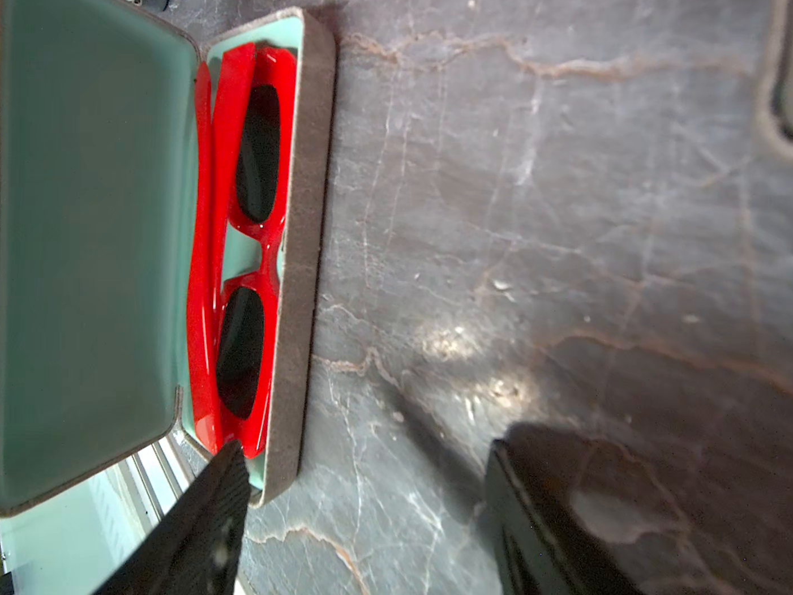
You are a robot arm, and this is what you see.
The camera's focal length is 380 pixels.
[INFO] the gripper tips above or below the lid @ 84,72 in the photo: below
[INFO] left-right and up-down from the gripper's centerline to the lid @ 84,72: left: 9.3 cm; up: 8.0 cm
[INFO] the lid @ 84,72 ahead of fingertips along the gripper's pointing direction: 7.4 cm
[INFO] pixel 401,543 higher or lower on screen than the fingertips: lower
